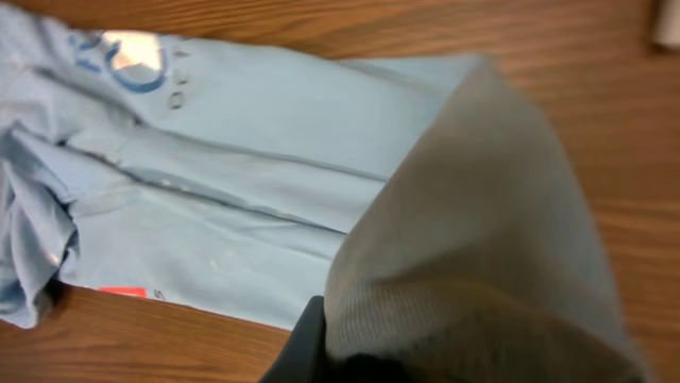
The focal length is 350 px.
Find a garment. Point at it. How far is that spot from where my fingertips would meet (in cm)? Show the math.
Where the fingertips would meet: at (336, 316), depth ≈ 9.5 cm
Garment: at (202, 153), depth ≈ 28.2 cm
Forward = object depth - fingertip depth = 28.2 - 9.5 = 18.7 cm
Right of the fingertips ≈ -11.0 cm
Down from the fingertips ≈ -6.4 cm
Total distance = sqrt(forward^2 + right^2 + down^2) = sqrt(18.7^2 + (-11.0)^2 + (-6.4)^2) = 22.6 cm
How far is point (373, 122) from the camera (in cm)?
23.5
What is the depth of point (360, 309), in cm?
7.6
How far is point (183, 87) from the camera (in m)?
0.281
